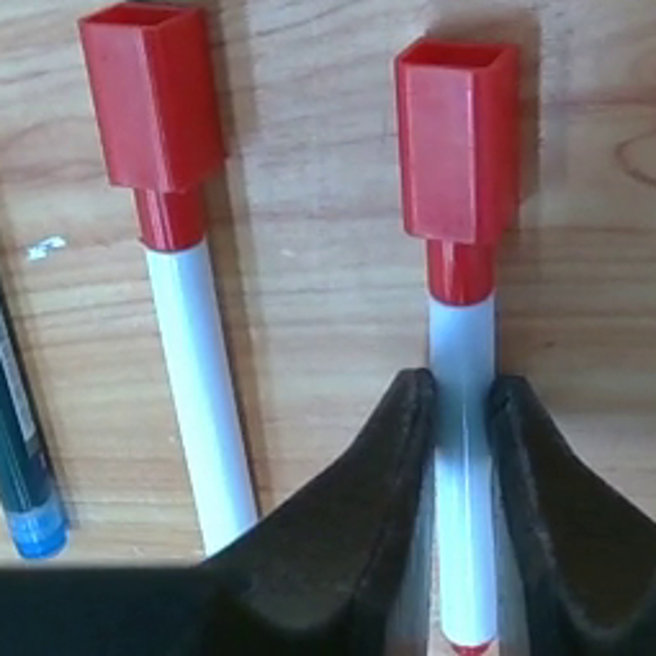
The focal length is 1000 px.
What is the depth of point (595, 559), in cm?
8.1
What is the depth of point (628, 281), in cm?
13.7
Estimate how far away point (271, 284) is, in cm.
15.5
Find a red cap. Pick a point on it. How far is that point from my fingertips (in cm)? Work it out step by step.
Where the fingertips would meet: pixel (430, 395), depth ≈ 14.9 cm
Red cap: pixel (147, 52), depth ≈ 12.8 cm
Ahead = object depth - fingertip depth = 12.8 - 14.9 = -2.1 cm
Right of the fingertips ≈ -3.5 cm
Down from the fingertips ≈ -4.7 cm
Straight-line distance = √(ahead² + right² + down²) = √((-2.1)² + (-3.5)² + (-4.7)²) = 6.2 cm
